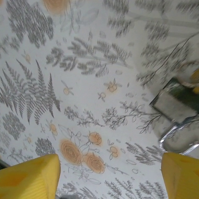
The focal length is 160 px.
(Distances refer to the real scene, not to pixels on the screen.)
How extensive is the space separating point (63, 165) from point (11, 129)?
0.13 meters

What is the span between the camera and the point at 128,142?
0.551 feet

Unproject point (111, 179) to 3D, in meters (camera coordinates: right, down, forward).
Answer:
(0.014, 0.100, 0.201)

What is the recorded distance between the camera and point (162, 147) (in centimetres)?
14.7

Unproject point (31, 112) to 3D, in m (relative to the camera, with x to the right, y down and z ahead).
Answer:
(-0.104, 0.020, 0.254)

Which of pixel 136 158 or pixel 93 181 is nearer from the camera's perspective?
pixel 136 158

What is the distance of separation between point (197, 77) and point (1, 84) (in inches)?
11.30

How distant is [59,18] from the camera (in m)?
0.17

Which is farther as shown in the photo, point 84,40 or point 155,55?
point 84,40

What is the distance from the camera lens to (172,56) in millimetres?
120

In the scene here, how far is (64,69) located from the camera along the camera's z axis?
186 mm

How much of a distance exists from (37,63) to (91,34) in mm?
93

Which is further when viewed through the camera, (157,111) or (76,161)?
(76,161)

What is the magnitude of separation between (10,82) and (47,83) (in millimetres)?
87

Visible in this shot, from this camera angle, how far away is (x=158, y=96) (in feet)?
0.40

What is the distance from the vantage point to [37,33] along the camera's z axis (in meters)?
0.19

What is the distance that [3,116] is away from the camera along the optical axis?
313mm
